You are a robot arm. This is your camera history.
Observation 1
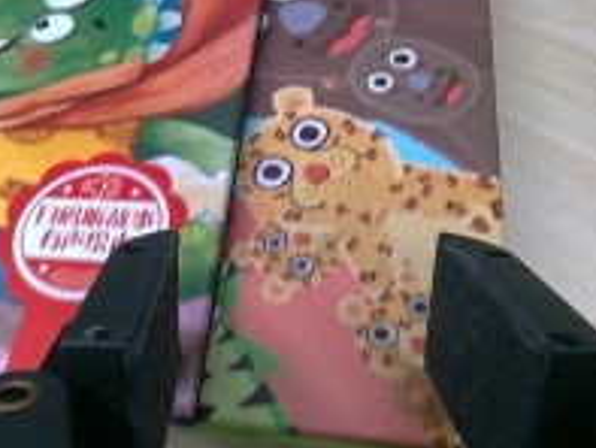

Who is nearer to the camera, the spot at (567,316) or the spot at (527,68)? The spot at (567,316) is in front.
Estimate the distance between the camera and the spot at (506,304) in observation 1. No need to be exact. I'd estimate 8 centimetres.
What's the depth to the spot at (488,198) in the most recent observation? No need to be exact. Close to 13 centimetres.
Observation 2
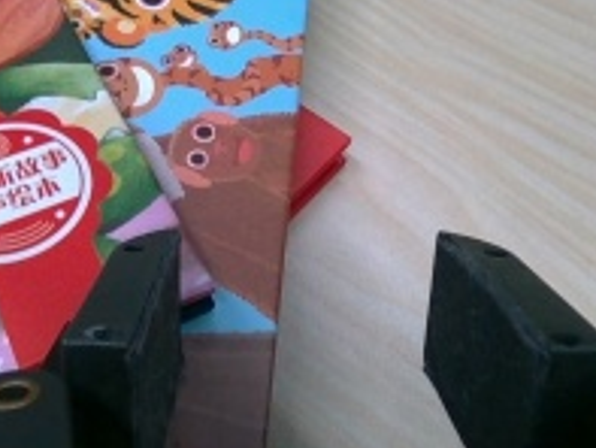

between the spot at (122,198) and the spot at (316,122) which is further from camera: Probably the spot at (316,122).
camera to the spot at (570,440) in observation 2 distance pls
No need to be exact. It's roughly 7 centimetres from the lens.
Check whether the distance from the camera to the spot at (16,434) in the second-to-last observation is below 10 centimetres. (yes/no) Yes
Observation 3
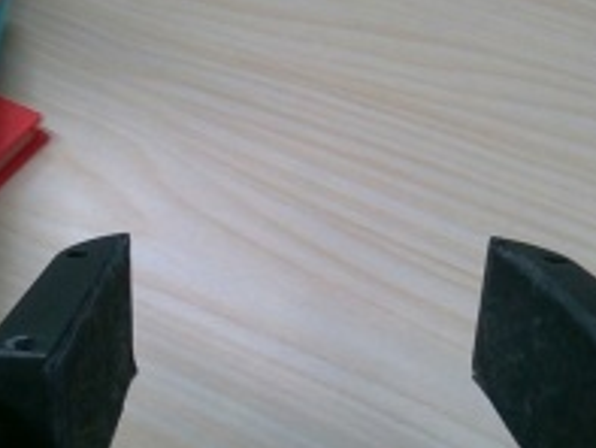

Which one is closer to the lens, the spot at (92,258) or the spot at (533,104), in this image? Looks like the spot at (92,258).
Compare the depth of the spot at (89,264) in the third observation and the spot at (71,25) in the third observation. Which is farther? The spot at (71,25) in the third observation, it's more distant.
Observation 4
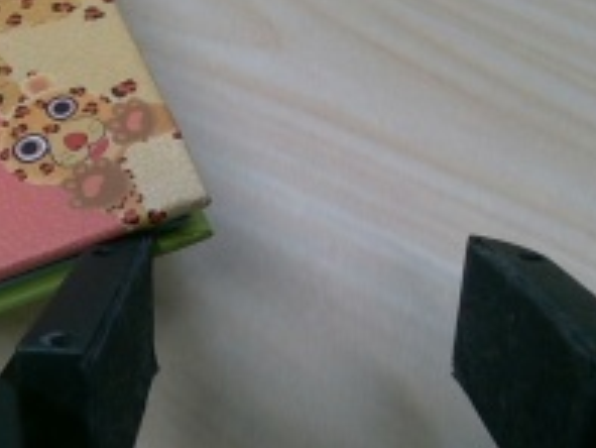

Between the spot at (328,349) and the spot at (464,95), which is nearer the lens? Should be the spot at (328,349).
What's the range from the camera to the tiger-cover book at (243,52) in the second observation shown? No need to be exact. Depth: 15 centimetres.
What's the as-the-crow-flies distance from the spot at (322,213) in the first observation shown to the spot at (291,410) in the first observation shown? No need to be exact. Roughly 4 centimetres.
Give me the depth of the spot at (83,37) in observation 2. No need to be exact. 15 centimetres or so.
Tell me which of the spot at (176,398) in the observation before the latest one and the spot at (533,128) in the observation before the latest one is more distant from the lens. I'd go with the spot at (533,128) in the observation before the latest one.
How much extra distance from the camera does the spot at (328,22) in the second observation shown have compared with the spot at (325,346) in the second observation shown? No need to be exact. The spot at (328,22) in the second observation shown is 5 centimetres farther back.
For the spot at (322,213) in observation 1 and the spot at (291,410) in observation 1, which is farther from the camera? The spot at (322,213) in observation 1 sits farther back.
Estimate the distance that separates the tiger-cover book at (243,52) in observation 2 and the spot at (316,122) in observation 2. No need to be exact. approx 3 centimetres
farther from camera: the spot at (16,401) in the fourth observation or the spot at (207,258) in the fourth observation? The spot at (207,258) in the fourth observation is more distant.
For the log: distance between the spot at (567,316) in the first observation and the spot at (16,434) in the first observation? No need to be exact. Estimated: 6 centimetres.
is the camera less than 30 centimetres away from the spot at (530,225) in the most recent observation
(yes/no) Yes
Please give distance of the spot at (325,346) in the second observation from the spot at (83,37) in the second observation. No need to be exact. Roughly 9 centimetres in a straight line.
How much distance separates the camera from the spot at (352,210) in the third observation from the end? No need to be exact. Its depth is about 17 centimetres.
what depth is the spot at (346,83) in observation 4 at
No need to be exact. It's roughly 15 centimetres from the lens.
